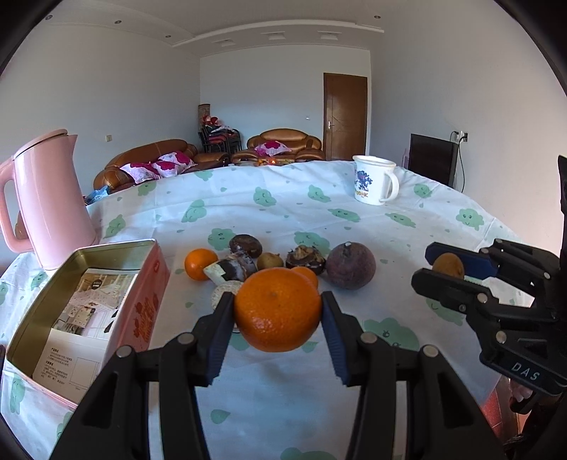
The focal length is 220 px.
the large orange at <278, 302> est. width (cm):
4.3
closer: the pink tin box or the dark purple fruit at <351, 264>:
pink tin box
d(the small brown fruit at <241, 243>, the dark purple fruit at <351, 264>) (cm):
13.0
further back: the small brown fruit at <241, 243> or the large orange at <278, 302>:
small brown fruit
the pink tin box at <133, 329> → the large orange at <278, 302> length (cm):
12.7
